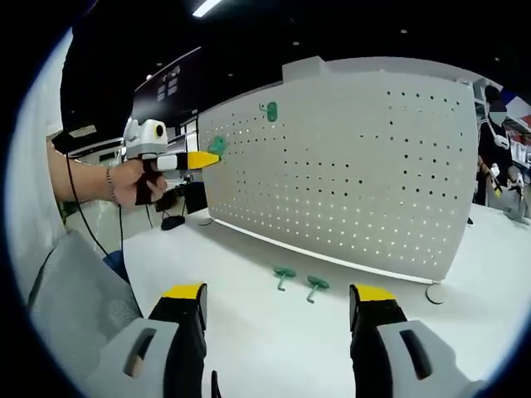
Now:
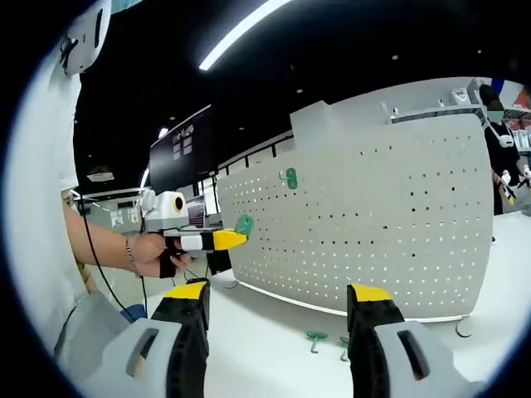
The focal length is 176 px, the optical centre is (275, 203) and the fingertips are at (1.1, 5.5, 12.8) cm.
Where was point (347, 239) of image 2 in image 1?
[321, 187]
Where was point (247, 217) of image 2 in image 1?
[220, 139]
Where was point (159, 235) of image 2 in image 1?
[138, 160]
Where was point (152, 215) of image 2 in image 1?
[133, 143]
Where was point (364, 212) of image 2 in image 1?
[341, 163]
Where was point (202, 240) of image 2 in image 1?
[177, 159]
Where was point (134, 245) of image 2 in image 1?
[114, 172]
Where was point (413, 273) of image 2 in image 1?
[383, 232]
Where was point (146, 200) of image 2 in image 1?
[129, 130]
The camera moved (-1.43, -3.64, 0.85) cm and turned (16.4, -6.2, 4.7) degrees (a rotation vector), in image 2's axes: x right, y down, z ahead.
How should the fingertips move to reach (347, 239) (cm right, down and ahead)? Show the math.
Match in image 1: (321, 187)
Lens distortion: too large to triangulate
Depth by eye ≈ 30.3 cm
Right of the camera ≈ 13.3 cm
Down from the camera ≈ 6.6 cm
Offset = (right, down, depth) - fingertips = (13.3, 6.6, 30.3) - (1.1, 5.5, 12.8) = (12.2, 1.1, 17.5) cm
Between the fingers? no
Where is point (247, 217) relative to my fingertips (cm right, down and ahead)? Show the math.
Match in image 1: (220, 139)
Lens distortion: too large to triangulate
Depth by eye ≈ 26.0 cm
Right of the camera ≈ -4.3 cm
Down from the camera ≈ 2.1 cm
Offset = (right, down, depth) - fingertips = (-4.3, 2.1, 26.0) - (1.1, 5.5, 12.8) = (-5.4, -3.4, 13.2) cm
Between the fingers? no
